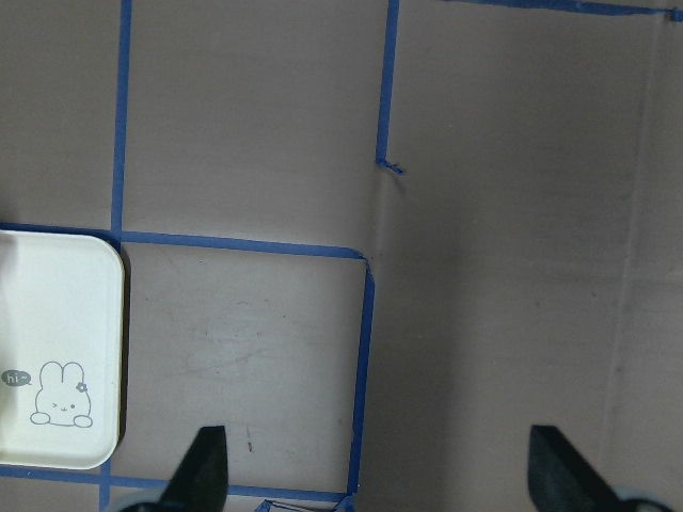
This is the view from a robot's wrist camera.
**Question:** How far in front of the end effector tip, along its axis, is the tray near (59, 321) in centimetres? No need to be exact. Answer in JSON.
**Answer:** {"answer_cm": 30}

**Question:** Estimate how far the tray near (59, 321) sits to the left or right of the gripper tips. Answer in centimetres. No need to be exact. Answer in JSON. Positive means right.
**Answer:** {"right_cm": -28}

